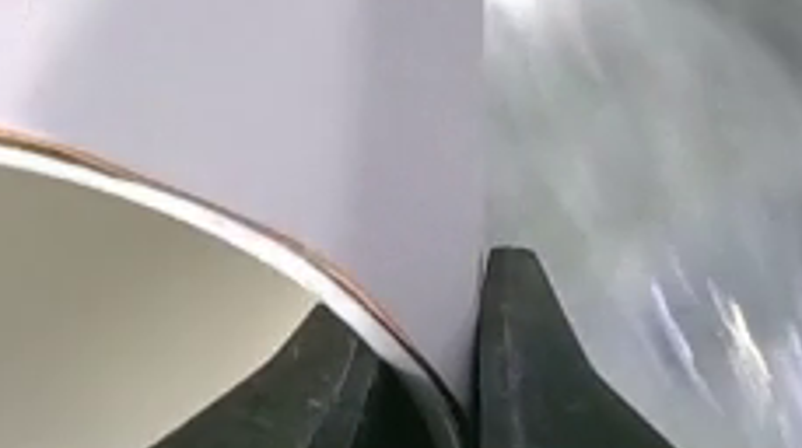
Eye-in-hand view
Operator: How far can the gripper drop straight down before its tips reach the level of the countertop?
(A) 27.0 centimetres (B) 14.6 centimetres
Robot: A
